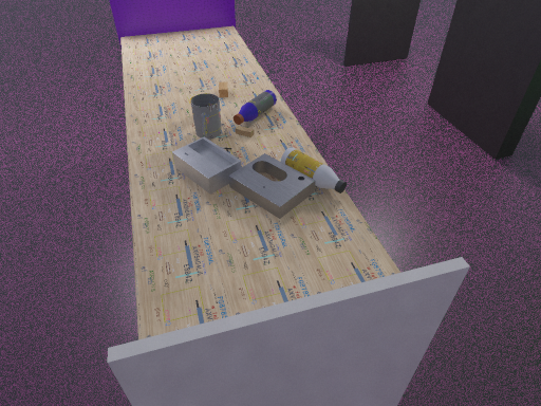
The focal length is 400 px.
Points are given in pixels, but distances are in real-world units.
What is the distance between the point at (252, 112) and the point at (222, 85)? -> 23 centimetres
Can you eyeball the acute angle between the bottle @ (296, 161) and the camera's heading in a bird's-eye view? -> 45 deg
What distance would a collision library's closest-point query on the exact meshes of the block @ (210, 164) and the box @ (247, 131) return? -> 12 centimetres
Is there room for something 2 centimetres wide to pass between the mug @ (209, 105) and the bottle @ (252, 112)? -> yes
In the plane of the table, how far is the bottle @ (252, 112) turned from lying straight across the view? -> 55 deg
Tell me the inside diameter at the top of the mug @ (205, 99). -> 8 centimetres
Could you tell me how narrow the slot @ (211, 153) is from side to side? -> 5 centimetres
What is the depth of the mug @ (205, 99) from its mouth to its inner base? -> 10 centimetres
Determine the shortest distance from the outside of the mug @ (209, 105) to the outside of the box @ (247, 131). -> 4 centimetres
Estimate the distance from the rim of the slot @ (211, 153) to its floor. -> 2 centimetres
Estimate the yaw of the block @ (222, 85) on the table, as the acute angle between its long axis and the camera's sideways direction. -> 84 deg
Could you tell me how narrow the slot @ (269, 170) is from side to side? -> 5 centimetres
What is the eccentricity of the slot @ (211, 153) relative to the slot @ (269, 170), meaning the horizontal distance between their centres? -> 16 centimetres
